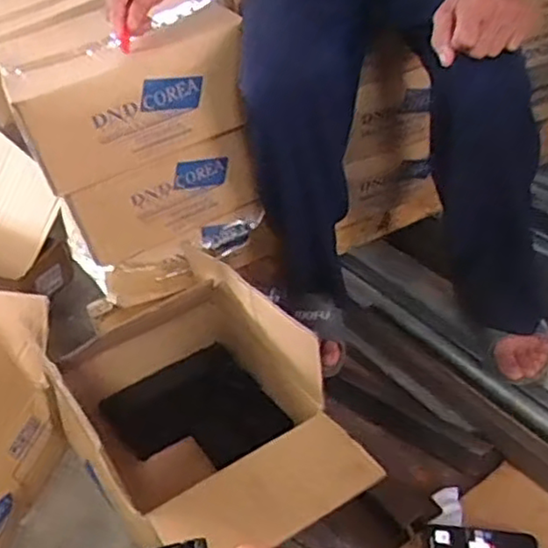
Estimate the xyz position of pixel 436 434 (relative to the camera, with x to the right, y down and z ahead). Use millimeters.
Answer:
(241, 239, 999)

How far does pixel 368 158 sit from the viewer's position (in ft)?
3.636

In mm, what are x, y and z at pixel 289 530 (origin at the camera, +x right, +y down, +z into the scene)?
(18, 296, 771)

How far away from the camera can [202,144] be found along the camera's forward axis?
0.951m

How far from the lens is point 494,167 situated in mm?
1225

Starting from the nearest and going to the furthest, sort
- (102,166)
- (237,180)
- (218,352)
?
(102,166), (237,180), (218,352)

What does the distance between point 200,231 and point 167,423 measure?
32.2cm

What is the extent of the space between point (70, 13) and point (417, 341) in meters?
0.761

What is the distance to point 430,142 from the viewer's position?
113.5 centimetres

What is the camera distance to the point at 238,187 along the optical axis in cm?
102.2

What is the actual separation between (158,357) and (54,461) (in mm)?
228

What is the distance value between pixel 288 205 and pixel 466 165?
0.354 metres

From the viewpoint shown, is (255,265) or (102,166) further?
(255,265)

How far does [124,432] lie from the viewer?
1.077 metres

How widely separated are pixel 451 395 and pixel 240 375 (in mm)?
341

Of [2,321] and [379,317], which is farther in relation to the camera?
[379,317]

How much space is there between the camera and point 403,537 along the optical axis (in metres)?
0.883

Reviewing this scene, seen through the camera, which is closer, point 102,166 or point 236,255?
point 102,166

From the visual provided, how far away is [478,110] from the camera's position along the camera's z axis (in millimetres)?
1124

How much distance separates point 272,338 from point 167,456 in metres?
0.251

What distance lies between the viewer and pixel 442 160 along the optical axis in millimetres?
1172

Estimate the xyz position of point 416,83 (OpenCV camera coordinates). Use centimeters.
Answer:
(21.7, -29.1, 103.4)

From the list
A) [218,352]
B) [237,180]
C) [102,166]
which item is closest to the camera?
[102,166]
